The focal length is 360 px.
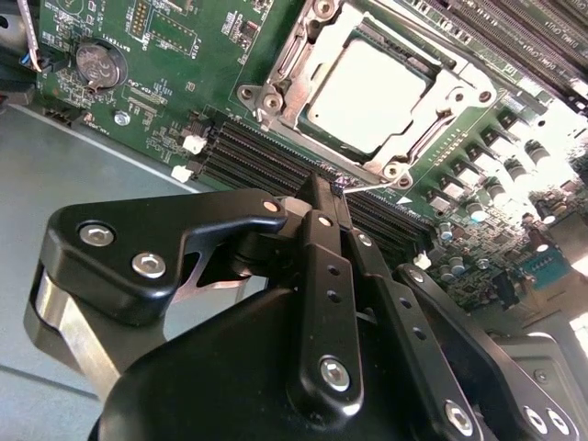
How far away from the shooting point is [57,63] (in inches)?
6.55

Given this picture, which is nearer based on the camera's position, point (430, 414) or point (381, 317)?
point (430, 414)

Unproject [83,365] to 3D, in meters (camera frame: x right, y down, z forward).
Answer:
(-0.040, 0.028, 0.068)

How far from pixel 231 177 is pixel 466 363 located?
0.150m

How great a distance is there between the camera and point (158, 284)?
0.069 meters

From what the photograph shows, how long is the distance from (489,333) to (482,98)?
0.150 metres

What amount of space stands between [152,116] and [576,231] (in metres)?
0.233

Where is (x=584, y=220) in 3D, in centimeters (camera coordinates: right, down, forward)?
(15.7, 0.1, 19.4)

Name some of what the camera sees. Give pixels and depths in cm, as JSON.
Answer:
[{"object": "mobo", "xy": [139, 102], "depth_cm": 18.4}, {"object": "lowered cover", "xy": [277, 87], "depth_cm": 16.7}]

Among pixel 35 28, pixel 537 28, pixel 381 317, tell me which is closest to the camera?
pixel 381 317

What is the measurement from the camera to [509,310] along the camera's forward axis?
22.1 centimetres

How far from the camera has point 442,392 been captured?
0.068m

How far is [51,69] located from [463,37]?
0.599ft

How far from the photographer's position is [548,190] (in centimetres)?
19.2

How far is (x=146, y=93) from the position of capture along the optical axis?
181mm

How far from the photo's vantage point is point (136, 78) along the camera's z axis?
0.578 feet

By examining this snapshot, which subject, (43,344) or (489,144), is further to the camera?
(489,144)

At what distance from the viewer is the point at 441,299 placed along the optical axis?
11.2 centimetres
